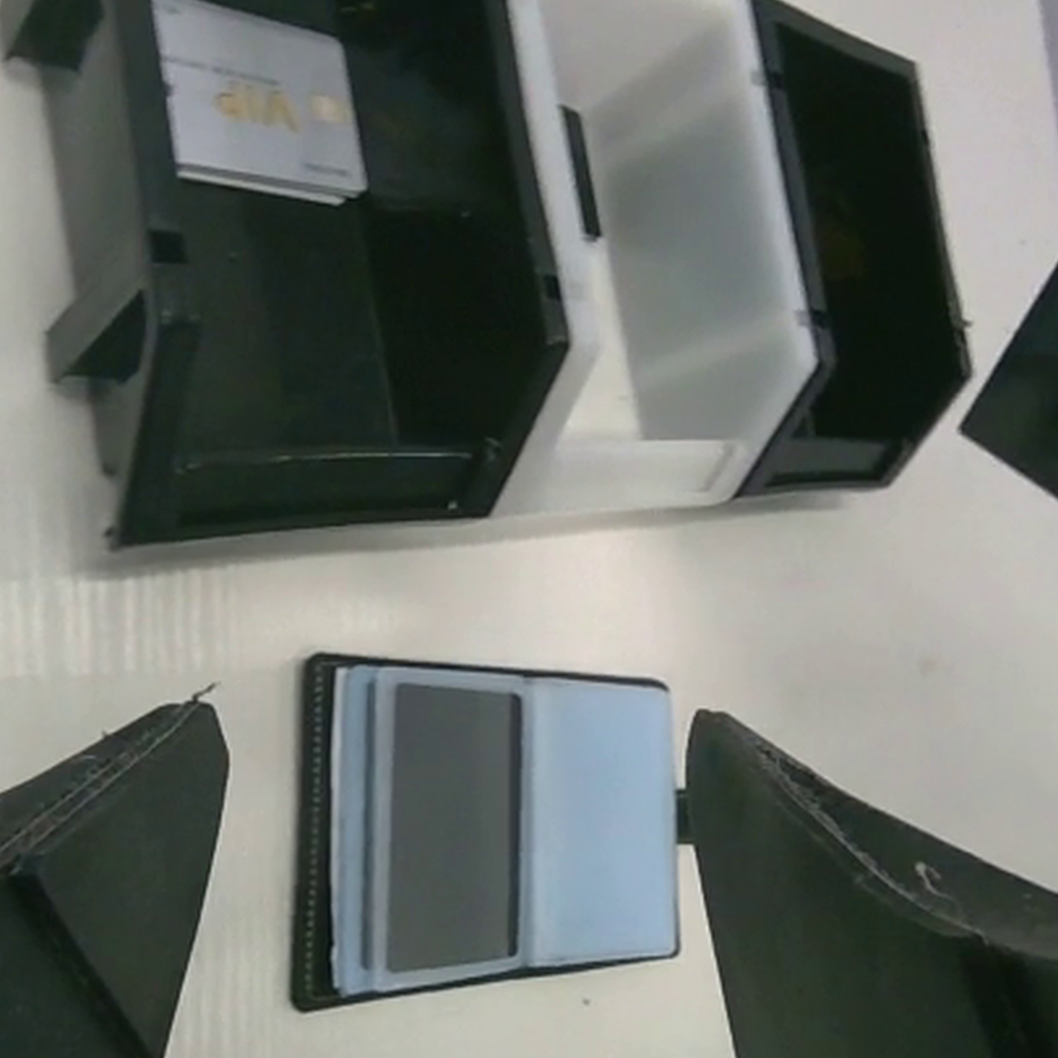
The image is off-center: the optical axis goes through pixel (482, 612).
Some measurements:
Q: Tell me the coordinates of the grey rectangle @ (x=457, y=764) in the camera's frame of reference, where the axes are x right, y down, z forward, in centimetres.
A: (-0.8, 4.8, 32.5)
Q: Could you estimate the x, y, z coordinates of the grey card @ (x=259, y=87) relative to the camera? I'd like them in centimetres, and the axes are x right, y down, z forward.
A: (-7.0, -16.5, 31.7)
